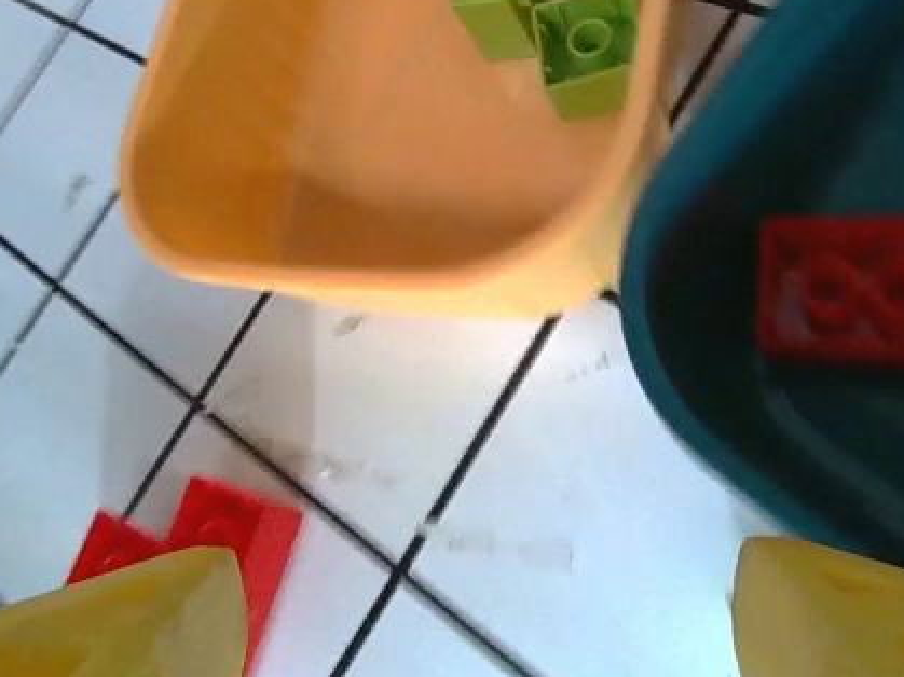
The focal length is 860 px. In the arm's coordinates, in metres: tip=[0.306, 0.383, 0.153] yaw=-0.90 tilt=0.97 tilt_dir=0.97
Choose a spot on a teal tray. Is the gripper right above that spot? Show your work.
Teal tray: at (877, 98)
Going straight down, the gripper lands at: (705, 633)
Gap right in the picture ≈ 0.064 m
Gap up in the picture ≈ 0.129 m
Picture right, in the arm's axes = (cos(yaw), sin(yaw)) = (cos(-0.90), sin(-0.90)) = (0.622, -0.783)
Picture up, in the arm's axes = (-sin(yaw), cos(yaw)) = (0.783, 0.622)
Move = gap right · picture right + gap up · picture up = 0.064 · (0.622, -0.783) + 0.129 · (0.783, 0.622) = (0.141, 0.030) m
New position = tip + move = (0.306, 0.383) + (0.141, 0.030) = (0.447, 0.413) m
Distance to move = √(0.141² + 0.030²) = 0.144 m
Lined up (within 0.02 m)? 0.144 ≥ 0.02, so no
